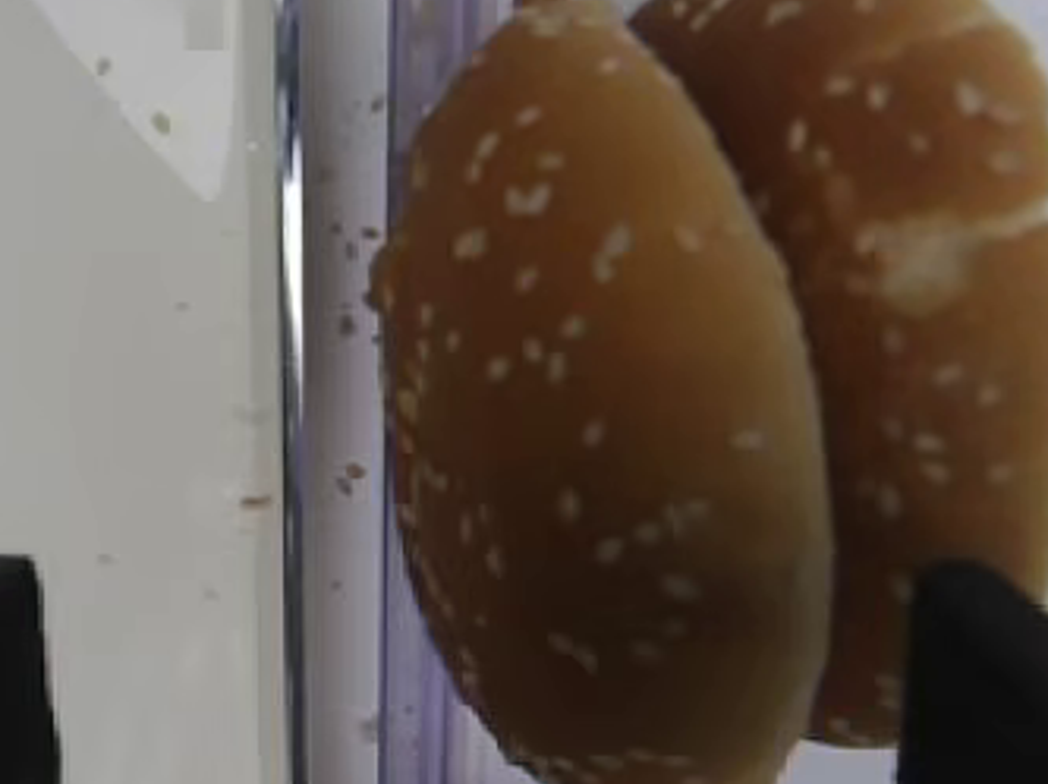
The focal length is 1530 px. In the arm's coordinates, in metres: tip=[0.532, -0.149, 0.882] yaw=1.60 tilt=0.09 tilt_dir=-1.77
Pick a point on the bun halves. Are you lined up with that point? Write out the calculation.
Bun halves: at (753, 366)
Spot straight below the gripper: (498, 530)
Error right in the picture ≈ 0.022 m
Error up in the picture ≈ 0.018 m
Picture right, in the arm's axes = (cos(yaw), sin(yaw)) = (cos(1.60), sin(1.60)) = (-0.029, 1.000)
Picture up, in the arm's axes = (-sin(yaw), cos(yaw)) = (-1.000, -0.029)
Move = error right × picture right + error up × picture up = 0.022 × (-0.029, 1.000) + 0.018 × (-1.000, -0.029) = (-0.019, 0.021) m
New position = tip + move = (0.532, -0.149) + (-0.019, 0.021) = (0.513, -0.128) m
Distance to move = √((-0.019)² + 0.021²) = 0.028 m
Lined up (within 0.02 m)? 0.028 ≥ 0.02, so no
